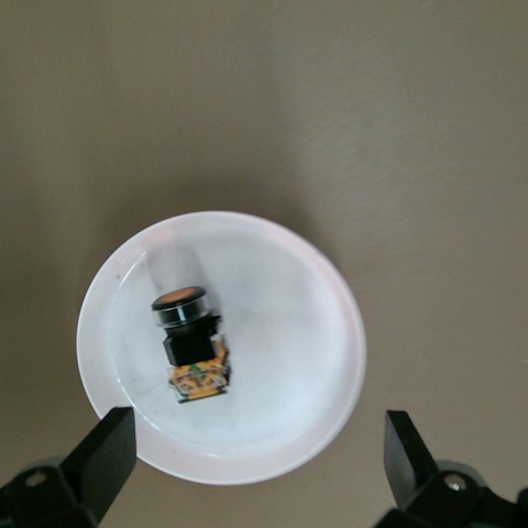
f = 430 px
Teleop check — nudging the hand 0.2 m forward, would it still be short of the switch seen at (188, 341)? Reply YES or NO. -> NO.
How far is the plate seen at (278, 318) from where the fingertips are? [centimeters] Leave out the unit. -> 12.2
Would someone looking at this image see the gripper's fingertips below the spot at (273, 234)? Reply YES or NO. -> YES.
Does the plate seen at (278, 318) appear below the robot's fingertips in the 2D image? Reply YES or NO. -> NO.
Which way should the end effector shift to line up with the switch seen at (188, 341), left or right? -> left
